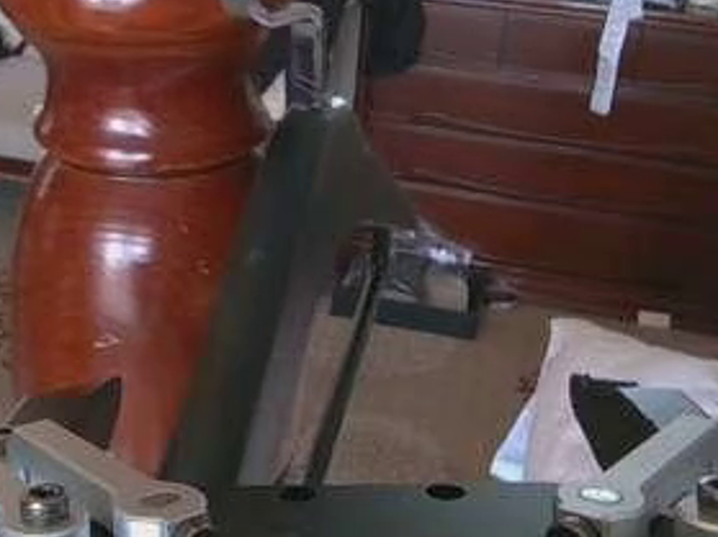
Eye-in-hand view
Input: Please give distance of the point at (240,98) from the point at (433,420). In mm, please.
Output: Around 2241 mm, point to point.
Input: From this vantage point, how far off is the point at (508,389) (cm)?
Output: It's about 260.5 cm away.
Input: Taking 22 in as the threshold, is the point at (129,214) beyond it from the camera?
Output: no
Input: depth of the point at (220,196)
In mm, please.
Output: Its depth is about 253 mm.
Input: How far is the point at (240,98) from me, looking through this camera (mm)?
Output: That's 253 mm.
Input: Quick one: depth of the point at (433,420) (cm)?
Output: I'd say 244.9 cm.
